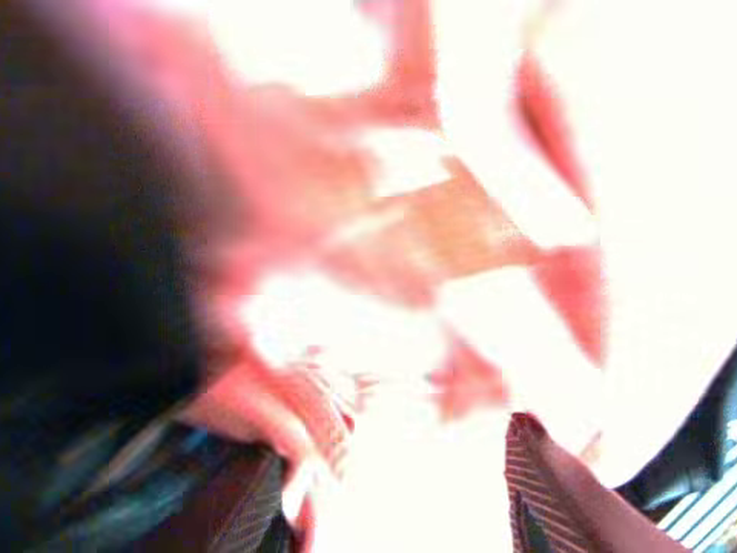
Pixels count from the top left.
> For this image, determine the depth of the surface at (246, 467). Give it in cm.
Approximately 7.4 cm.
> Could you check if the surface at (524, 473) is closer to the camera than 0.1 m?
Yes.
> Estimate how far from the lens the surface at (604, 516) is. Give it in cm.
Approximately 5.7 cm.
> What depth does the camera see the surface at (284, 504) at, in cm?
Approximately 8.7 cm.
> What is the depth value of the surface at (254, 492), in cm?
Approximately 7.0 cm.
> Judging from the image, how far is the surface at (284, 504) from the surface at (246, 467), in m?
Approximately 0.018 m.
